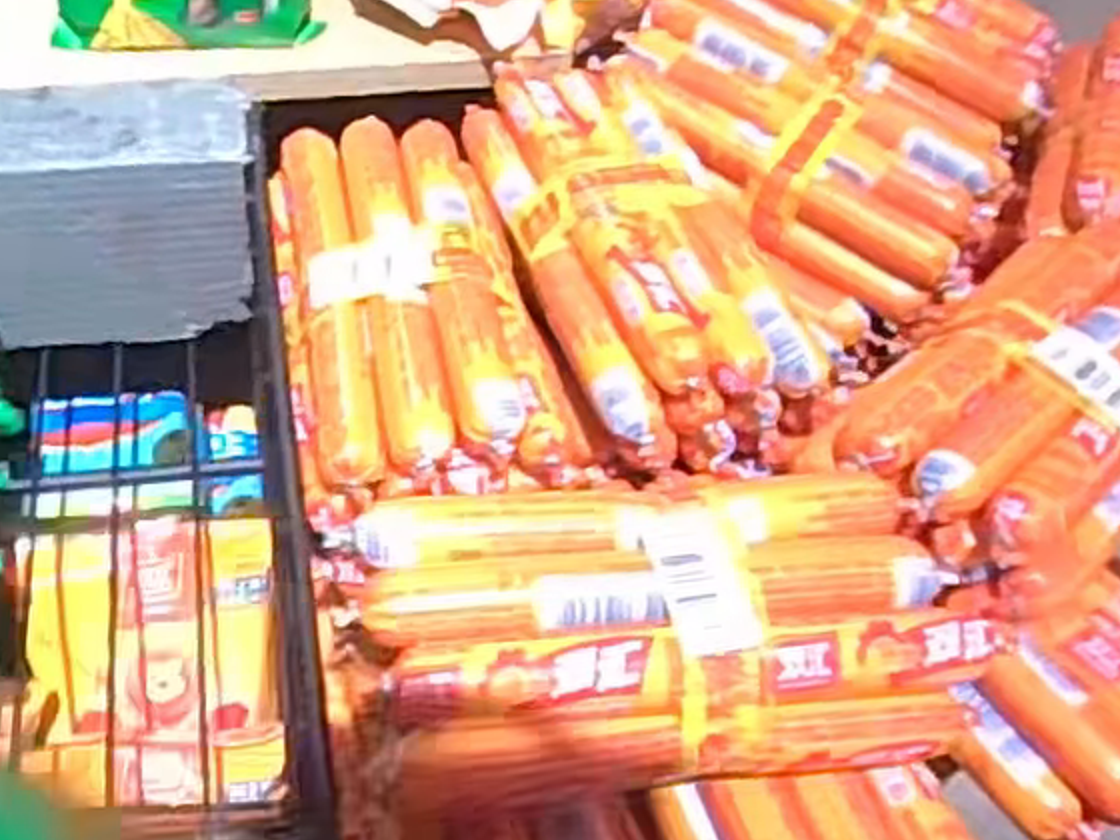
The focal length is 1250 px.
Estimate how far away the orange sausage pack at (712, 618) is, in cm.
33.1
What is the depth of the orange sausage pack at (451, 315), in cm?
41.6
